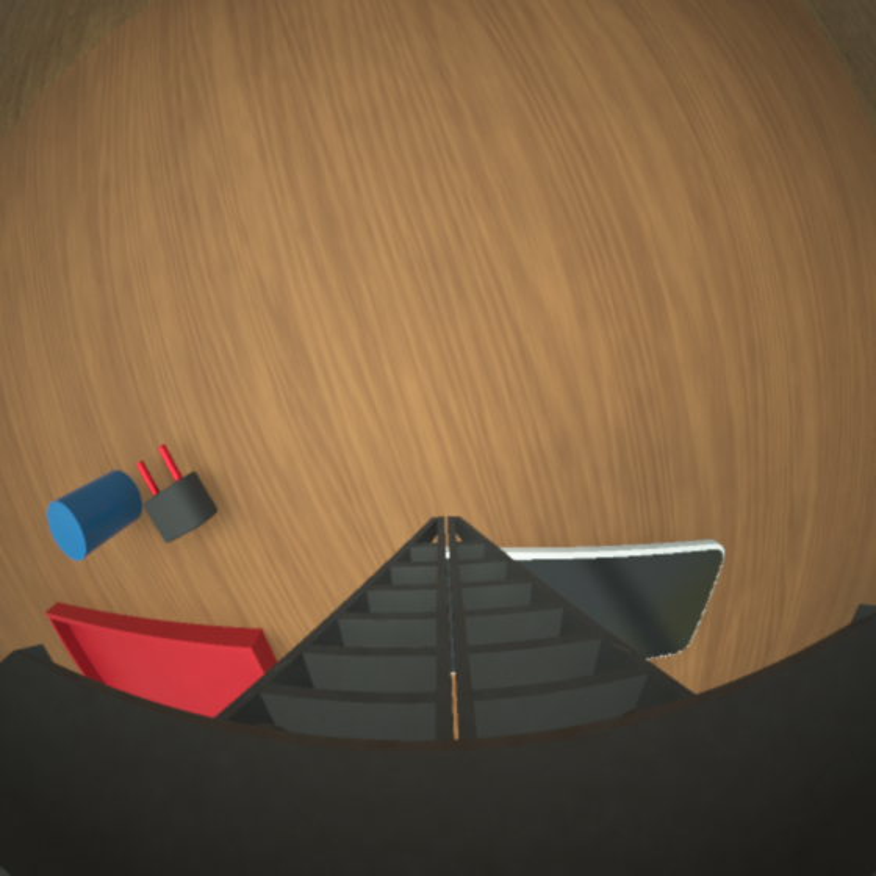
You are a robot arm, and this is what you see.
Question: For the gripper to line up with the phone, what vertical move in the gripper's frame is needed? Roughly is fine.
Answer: 60 millimeters down

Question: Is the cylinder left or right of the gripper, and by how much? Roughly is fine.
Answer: 163 millimeters to the left

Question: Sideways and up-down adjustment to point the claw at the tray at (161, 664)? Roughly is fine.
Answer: 195 millimeters to the left, 148 millimeters down

